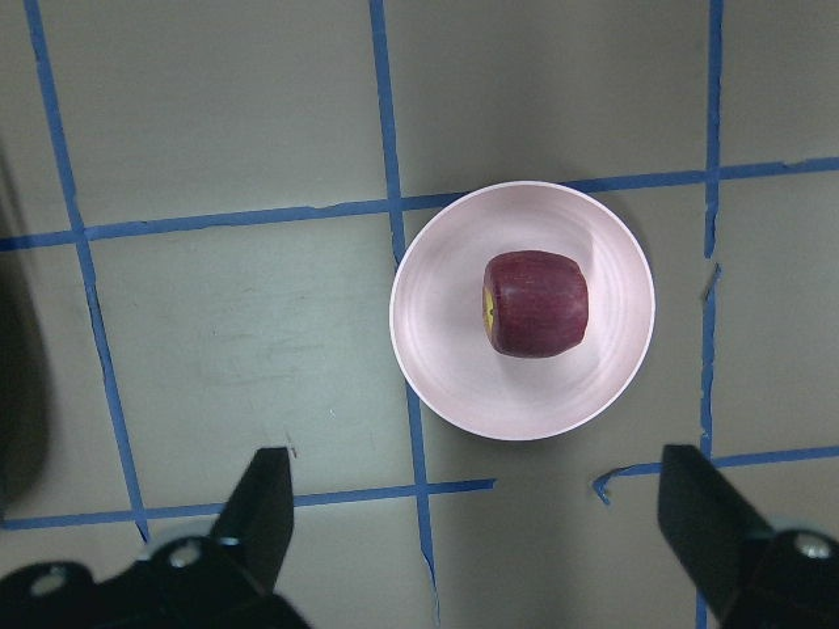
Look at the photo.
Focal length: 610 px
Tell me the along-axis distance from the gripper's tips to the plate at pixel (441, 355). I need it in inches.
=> I'd say 12.5 in.
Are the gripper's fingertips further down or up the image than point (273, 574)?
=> In the image, the gripper's fingertips appear further up.
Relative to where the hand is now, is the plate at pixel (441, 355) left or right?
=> Should be left.
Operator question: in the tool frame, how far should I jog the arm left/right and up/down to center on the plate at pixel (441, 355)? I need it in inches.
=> It's 0.4 in left and 2.5 in down in the gripper's frame.
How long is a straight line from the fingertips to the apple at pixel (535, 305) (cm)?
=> Distance is 25.0 cm.
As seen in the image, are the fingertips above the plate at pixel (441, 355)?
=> No.
